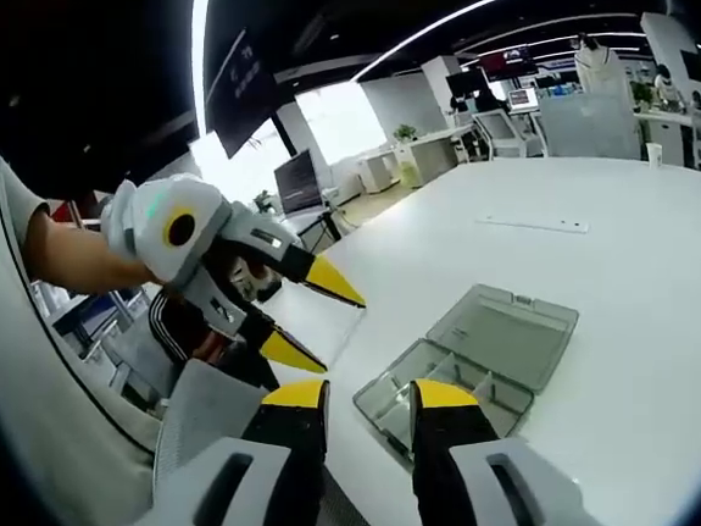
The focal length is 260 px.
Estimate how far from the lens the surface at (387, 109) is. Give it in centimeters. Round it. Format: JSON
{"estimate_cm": 485}
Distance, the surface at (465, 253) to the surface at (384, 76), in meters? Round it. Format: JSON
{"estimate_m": 5.90}
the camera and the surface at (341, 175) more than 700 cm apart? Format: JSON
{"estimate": false}
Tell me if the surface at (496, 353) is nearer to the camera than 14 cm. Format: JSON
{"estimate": false}
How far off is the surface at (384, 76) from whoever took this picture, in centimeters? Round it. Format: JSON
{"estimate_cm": 464}
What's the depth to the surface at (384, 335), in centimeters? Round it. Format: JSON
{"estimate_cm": 41}
